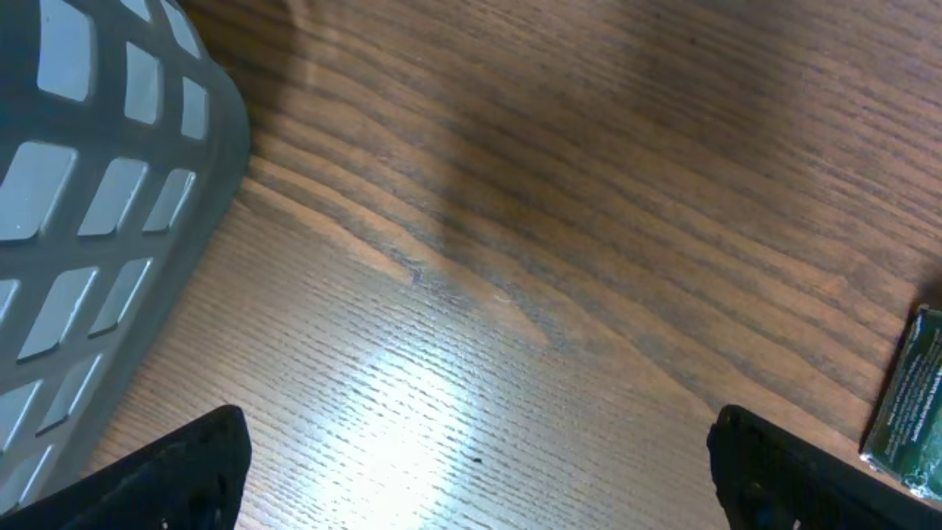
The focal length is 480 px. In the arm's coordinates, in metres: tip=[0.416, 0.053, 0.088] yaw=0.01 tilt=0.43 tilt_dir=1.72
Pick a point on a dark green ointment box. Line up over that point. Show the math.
Dark green ointment box: pixel (901, 454)
Spot straight below the gripper: (488, 342)
Gap right in the image: about 0.151 m
Gap up in the image: about -0.035 m
Image right, in the arm's axes = (cos(yaw), sin(yaw)) = (cos(0.01), sin(0.01)) = (1.000, 0.010)
Image up, in the arm's axes = (-sin(yaw), cos(yaw)) = (-0.010, 1.000)
Move = gap right * image right + gap up * image up = 0.151 * (1.000, 0.010) + (-0.035) * (-0.010, 1.000) = (0.151, -0.033) m
New position = tip + move = (0.416, 0.053) + (0.151, -0.033) = (0.567, 0.020) m
Length of the move = sqrt(0.151^2 + (-0.033)^2) = 0.155 m
Lined up already (within 0.02 m)? 0.155 >= 0.02, so no
